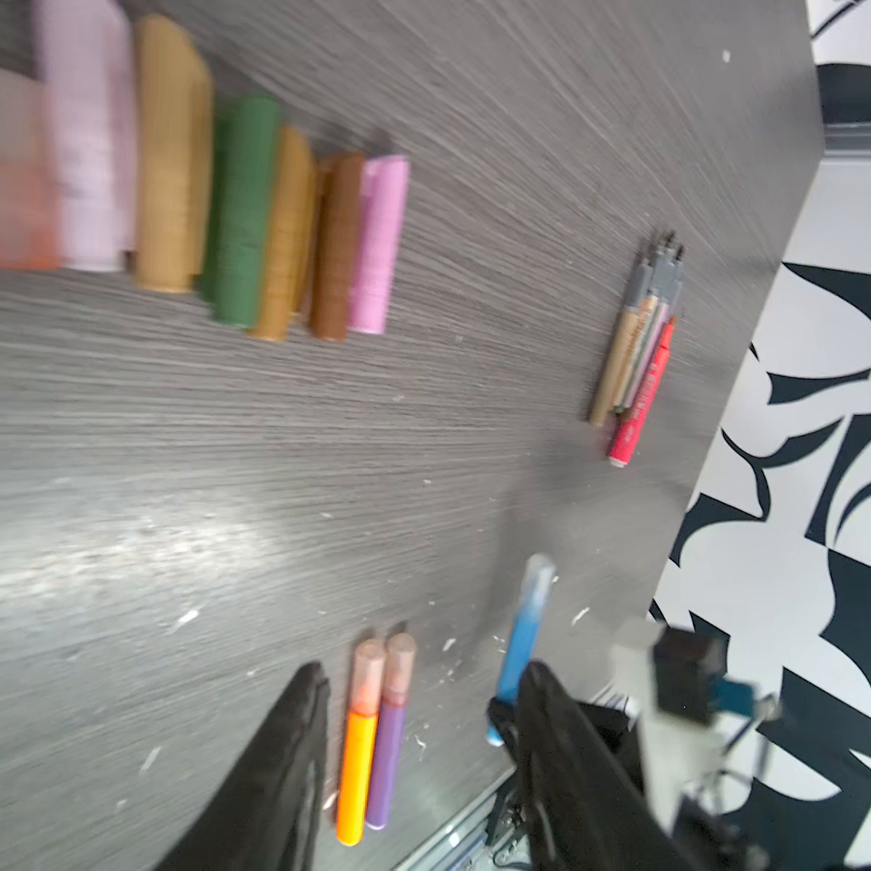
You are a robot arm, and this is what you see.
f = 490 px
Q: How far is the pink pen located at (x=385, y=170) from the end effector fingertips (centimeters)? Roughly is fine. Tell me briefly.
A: Roughly 15 centimeters.
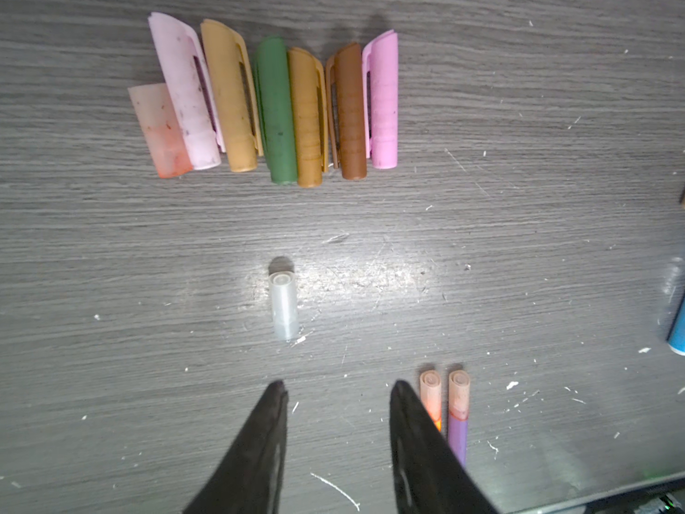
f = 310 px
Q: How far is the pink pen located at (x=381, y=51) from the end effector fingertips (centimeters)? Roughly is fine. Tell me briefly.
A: Roughly 13 centimeters.
